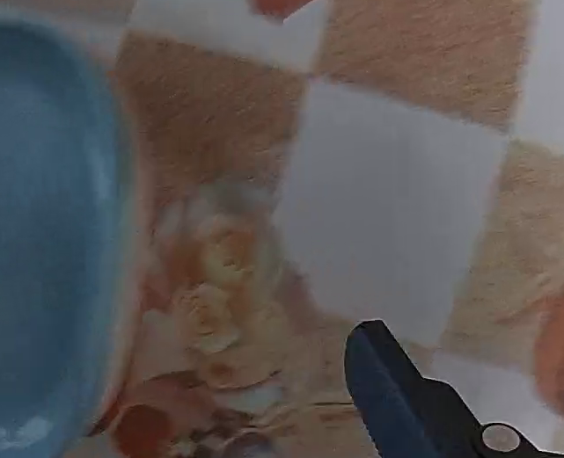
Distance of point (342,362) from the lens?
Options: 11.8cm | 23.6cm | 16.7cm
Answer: 16.7cm
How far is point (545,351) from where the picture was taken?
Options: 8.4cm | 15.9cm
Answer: 15.9cm
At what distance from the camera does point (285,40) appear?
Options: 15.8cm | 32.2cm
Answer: 15.8cm
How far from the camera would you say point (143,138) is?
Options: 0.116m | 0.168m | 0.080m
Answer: 0.168m
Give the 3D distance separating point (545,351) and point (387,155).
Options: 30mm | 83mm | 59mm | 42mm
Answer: 83mm
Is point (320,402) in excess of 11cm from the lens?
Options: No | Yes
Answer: Yes
